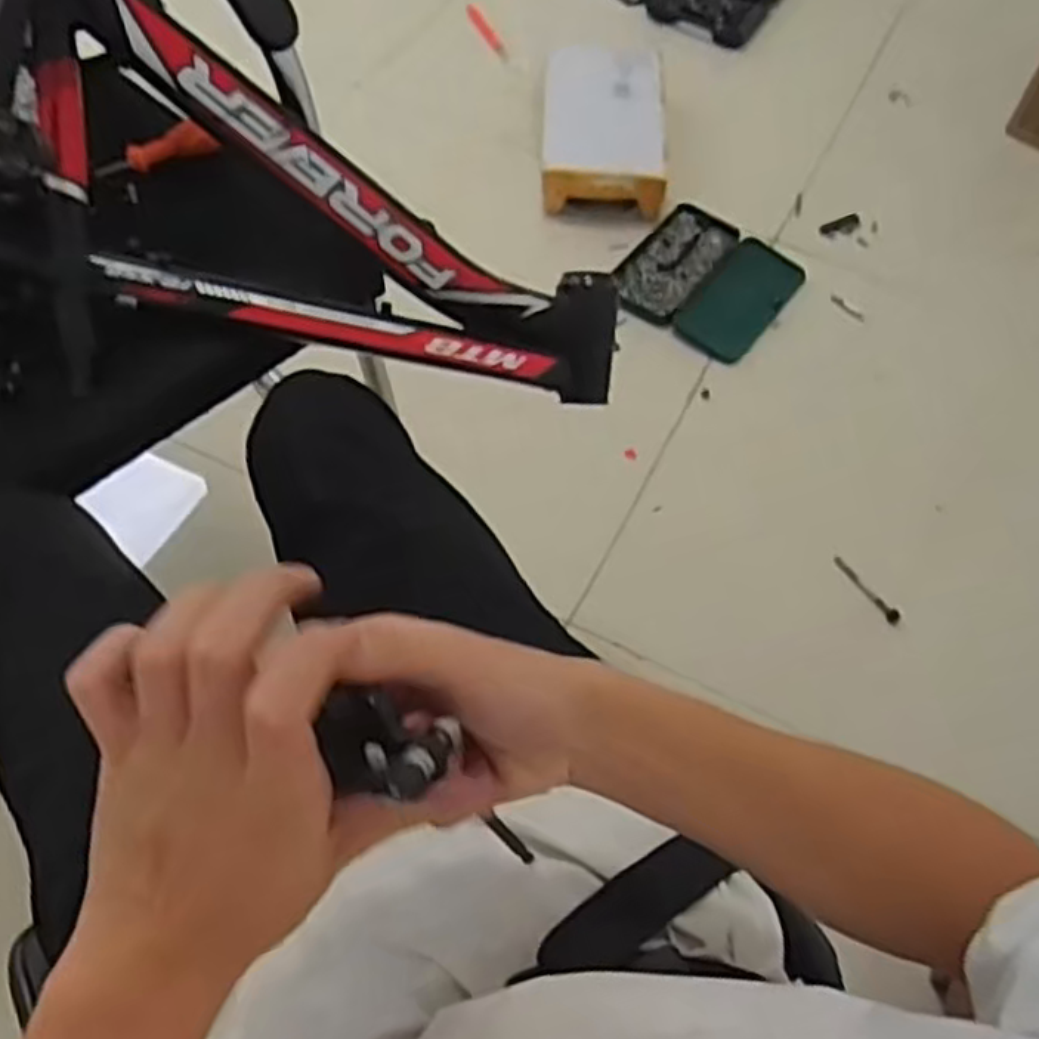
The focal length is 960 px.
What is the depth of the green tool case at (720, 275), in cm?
148.9
